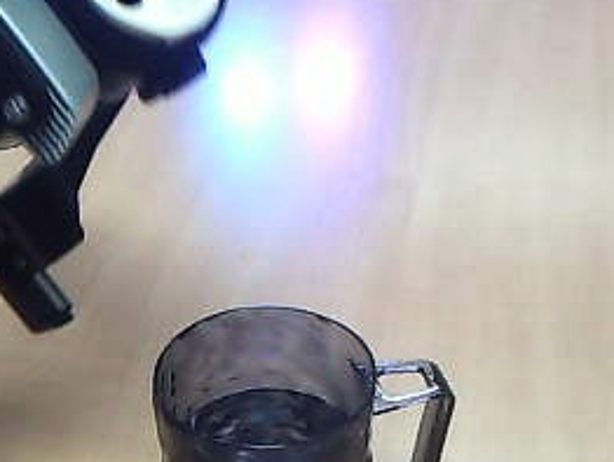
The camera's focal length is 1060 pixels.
Calculate the distance from the table at (608, 247) to point (315, 449). Use centimeters. Just the number.
30.5
what is distance of point (404, 160) to the camera
Use centimeters. Just the number.
68.5
the depth at the table at (608, 247)? Use centimeters. Just the number.
59.9
How distant is point (580, 120) from point (71, 352)? Use centimeters. Just the number.
37.2
i need the depth for point (291, 331)
Use centimeters. Just the number.
39.6
please estimate depth for point (111, 460)
Use centimeters. Just the number.
46.2
What is the direct line distance between point (291, 331) and point (111, 460)? Use centimeters. Just the number.
12.3
Distance, point (404, 160) to point (249, 301)? Use centimeters. Just the number.
17.0
